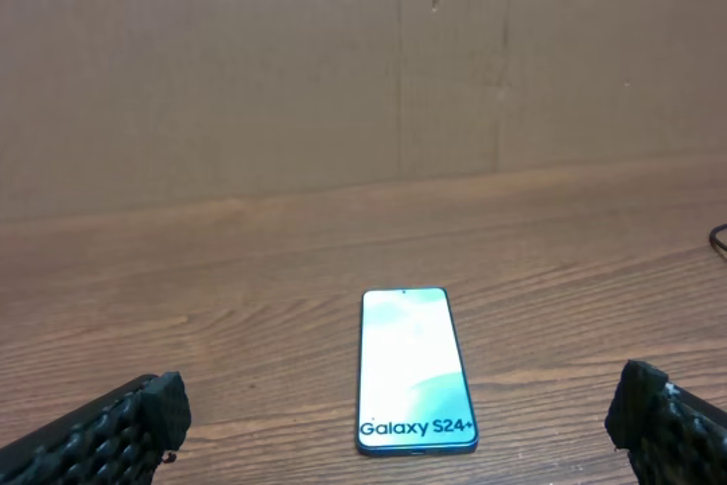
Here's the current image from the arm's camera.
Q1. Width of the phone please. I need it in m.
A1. 0.074 meters

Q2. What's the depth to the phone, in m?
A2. 0.283 meters

